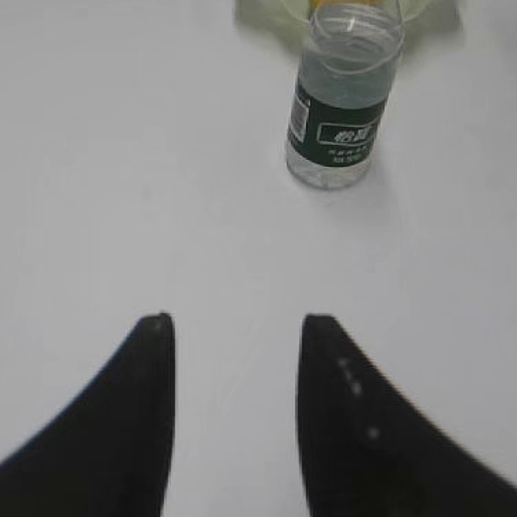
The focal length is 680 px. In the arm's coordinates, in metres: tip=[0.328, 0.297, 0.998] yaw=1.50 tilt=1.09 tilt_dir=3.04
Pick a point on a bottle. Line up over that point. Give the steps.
Bottle: at (350, 54)
Going straight down, the gripper lands: below the picture
Offset right in the picture ≈ 0.074 m
Offset up in the picture ≈ 0.250 m
Picture right, in the arm's axes = (cos(yaw), sin(yaw)) = (cos(1.50), sin(1.50)) = (0.071, 0.997)
Picture up, in the arm's axes = (-sin(yaw), cos(yaw)) = (-0.997, 0.071)
Move = offset right * picture right + offset up * picture up = 0.074 * (0.071, 0.997) + 0.250 * (-0.997, 0.071) = (-0.244, 0.092) m
Goal = tip + move = (0.328, 0.297) + (-0.244, 0.092) = (0.084, 0.389) m
Length of the move = sqrt((-0.244)^2 + 0.092^2) = 0.261 m
Lined up to begin with (within 0.02 m)? 0.261 >= 0.02, so no
